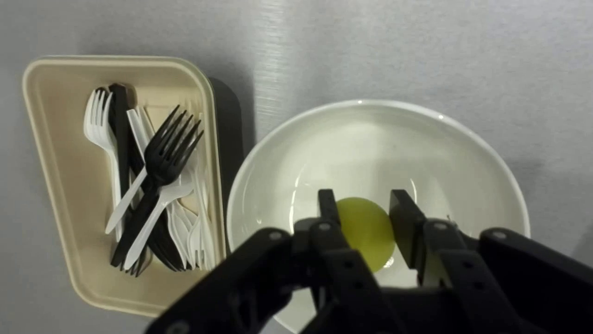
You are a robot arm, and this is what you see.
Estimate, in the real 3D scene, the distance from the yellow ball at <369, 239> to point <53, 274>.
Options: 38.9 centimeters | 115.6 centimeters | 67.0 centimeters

38.9 centimeters

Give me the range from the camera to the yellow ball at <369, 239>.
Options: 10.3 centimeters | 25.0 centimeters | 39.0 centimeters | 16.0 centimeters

16.0 centimeters

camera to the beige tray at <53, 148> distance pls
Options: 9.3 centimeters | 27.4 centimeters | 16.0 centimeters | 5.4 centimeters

27.4 centimeters

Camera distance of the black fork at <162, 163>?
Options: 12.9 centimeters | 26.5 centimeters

26.5 centimeters

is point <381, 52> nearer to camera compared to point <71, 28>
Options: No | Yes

Yes

